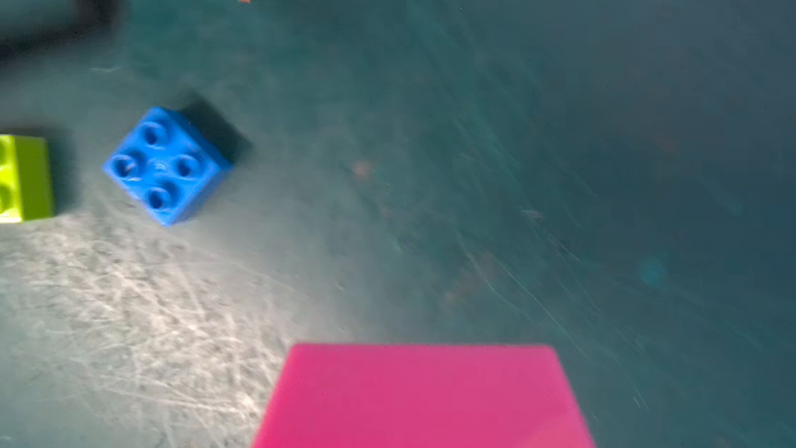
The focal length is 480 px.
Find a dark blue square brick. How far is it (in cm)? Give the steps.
Location: (167, 164)
Edges: (136, 199), (198, 133)
Size in the image = sqrt((198 - 136)**2 + (199 - 133)**2) = 91 px
Actual size ~ 3.6 cm
Distance from the camera = focal length * actual size / size in the image = 480 * 3.6 / 91 = 19.0 cm
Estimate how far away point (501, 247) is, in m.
0.219
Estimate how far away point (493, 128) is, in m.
0.211
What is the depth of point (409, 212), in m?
0.215
